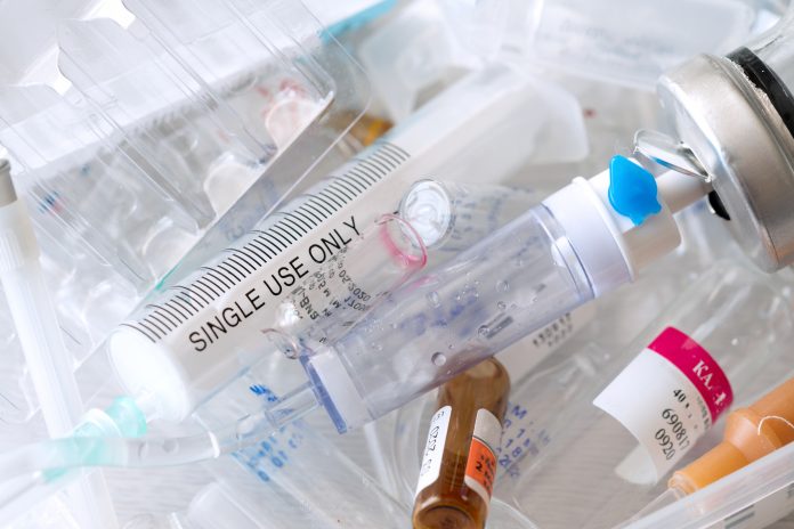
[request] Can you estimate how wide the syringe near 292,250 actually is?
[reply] roughly 21 mm
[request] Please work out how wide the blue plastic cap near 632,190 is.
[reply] roughly 10 mm
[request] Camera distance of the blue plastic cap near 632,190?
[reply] roughly 275 mm
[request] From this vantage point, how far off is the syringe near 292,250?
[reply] roughly 302 mm
